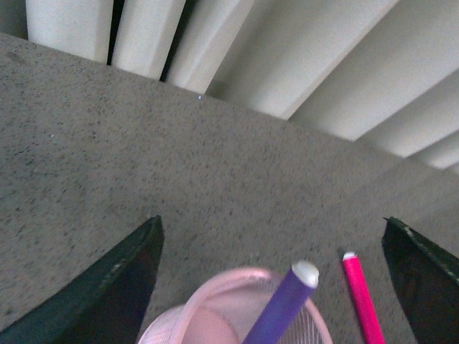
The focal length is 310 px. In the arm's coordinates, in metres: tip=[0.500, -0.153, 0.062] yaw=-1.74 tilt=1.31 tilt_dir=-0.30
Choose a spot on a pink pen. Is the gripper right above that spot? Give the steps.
Pink pen: at (368, 317)
Going straight down, the gripper lands at: (204, 288)
Gap right in the image ~ 0.203 m
Gap up in the image ~ 0.039 m, after correcting for the viewing angle (in raw pixels, the point is below the landing spot)
Image right, in the arm's axes = (cos(yaw), sin(yaw)) = (cos(-1.74), sin(-1.74)) = (-0.168, -0.986)
Image up, in the arm's axes = (-sin(yaw), cos(yaw)) = (0.986, -0.168)
Move = gap right * image right + gap up * image up = 0.203 * (-0.168, -0.986) + 0.039 * (0.986, -0.168) = (0.004, -0.207) m
New position = tip + move = (0.500, -0.153) + (0.004, -0.207) = (0.504, -0.360) m
Distance to move = sqrt(0.004**2 + (-0.207)**2) = 0.207 m
Lined up (within 0.02 m)? 0.207 >= 0.02, so no
